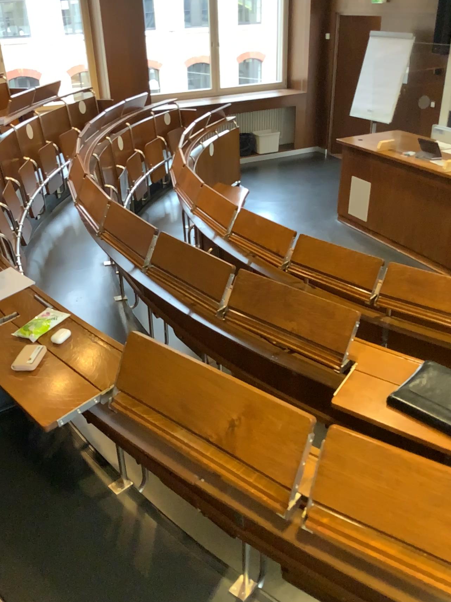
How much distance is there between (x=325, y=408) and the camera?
7.04 feet

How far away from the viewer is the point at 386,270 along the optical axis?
270 centimetres

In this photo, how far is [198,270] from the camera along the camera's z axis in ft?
8.03

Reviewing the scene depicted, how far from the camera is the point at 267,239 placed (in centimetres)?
326

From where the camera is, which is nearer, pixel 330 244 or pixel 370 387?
pixel 370 387

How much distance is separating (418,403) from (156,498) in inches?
46.6

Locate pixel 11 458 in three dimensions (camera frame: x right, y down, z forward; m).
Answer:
(-0.91, 0.67, 2.36)

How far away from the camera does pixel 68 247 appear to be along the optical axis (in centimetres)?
491

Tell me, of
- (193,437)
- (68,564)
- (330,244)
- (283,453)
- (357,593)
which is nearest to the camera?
(283,453)

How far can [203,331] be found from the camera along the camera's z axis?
286 centimetres

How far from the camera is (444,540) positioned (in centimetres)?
101

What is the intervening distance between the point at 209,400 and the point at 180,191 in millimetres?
3086

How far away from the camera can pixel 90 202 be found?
11.2 ft

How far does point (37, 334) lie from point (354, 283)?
166 cm

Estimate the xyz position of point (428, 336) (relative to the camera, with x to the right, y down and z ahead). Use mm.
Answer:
(983, 174, 2719)

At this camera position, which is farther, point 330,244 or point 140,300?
point 140,300

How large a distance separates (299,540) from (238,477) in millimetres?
183

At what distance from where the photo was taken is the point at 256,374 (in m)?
2.62

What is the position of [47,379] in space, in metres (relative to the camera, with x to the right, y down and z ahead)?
(-0.50, 0.22, 1.58)

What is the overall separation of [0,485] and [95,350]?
37.5 inches

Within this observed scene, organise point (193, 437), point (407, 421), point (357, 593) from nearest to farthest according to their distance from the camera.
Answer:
point (193, 437), point (357, 593), point (407, 421)

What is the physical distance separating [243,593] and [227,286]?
1125 mm
